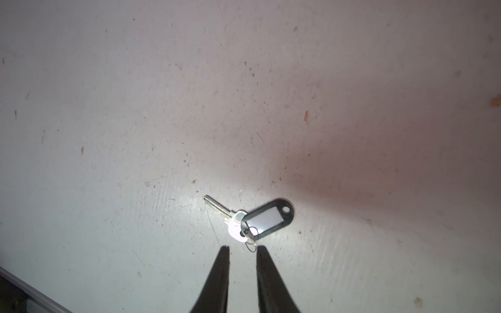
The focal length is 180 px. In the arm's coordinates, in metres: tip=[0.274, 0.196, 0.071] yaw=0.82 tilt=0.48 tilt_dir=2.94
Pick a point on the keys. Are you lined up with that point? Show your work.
Keys: pixel (244, 219)
Going straight down, the gripper lands at: (260, 214)
Gap right in the picture ~ -0.016 m
Gap up in the picture ~ -0.007 m
Picture right, in the arm's axes = (cos(yaw), sin(yaw)) = (cos(0.82), sin(0.82)) = (0.682, 0.731)
Picture up, in the arm's axes = (-sin(yaw), cos(yaw)) = (-0.731, 0.682)
Move = gap right * picture right + gap up * picture up = -0.016 * (0.682, 0.731) + (-0.007) * (-0.731, 0.682) = (-0.006, -0.016) m
New position = tip + move = (0.274, 0.196) + (-0.006, -0.016) = (0.268, 0.180) m
Length of the move = sqrt((-0.006)**2 + (-0.016)**2) = 0.017 m
Lined up (within 0.02 m)? 0.017 < 0.02, so yes
